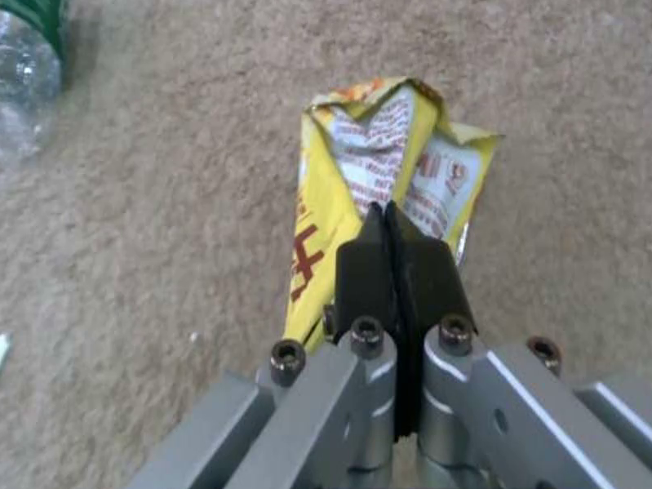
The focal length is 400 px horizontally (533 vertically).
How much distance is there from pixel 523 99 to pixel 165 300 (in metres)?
0.174

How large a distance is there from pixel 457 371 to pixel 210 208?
0.464ft

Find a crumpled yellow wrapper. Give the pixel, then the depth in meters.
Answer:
(382, 175), 0.155 meters

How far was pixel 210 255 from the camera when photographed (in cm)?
18.7

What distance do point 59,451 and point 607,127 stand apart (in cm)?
25.2

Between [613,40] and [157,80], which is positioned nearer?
[613,40]

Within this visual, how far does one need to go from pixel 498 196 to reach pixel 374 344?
0.095 m

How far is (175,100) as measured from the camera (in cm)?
22.3

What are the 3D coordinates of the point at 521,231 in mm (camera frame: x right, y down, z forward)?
(77, -4, 152)

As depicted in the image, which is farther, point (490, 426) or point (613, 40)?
point (613, 40)

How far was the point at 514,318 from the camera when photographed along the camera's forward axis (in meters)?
0.143

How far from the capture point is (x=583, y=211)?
147 millimetres

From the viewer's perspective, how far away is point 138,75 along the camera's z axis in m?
0.237

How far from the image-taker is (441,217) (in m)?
0.155

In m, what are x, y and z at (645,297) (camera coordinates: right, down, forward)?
(0.113, 0.014, 0.133)

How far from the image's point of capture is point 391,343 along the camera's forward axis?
95 mm

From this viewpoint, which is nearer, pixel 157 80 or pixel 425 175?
pixel 425 175

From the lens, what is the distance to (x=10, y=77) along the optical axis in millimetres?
221
